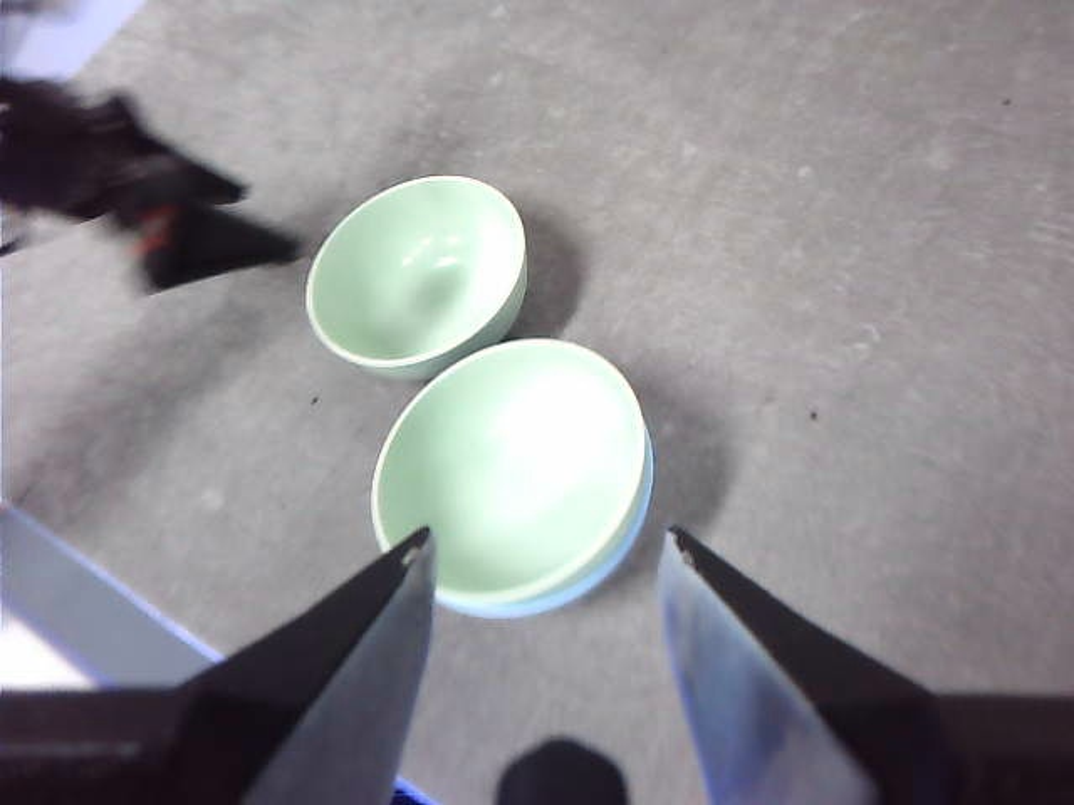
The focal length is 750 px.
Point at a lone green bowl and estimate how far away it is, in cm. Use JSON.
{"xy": [417, 270], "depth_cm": 50.2}
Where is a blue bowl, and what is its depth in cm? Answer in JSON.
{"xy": [581, 584], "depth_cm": 32.8}
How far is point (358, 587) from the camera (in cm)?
10.4
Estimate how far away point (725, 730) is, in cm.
10.0
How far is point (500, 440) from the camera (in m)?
0.420
